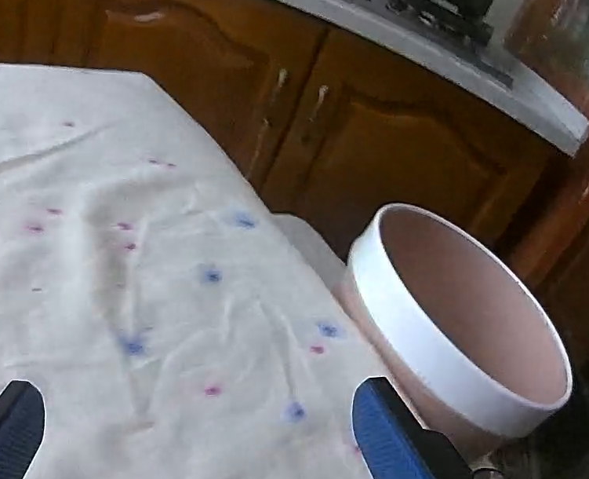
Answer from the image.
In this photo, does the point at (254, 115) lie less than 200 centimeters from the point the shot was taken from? Yep.
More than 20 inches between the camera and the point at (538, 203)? Yep.
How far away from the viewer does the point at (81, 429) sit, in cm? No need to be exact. 17
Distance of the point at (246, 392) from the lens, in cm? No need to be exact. 22
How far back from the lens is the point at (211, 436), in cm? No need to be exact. 19
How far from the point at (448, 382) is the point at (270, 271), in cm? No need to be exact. 12
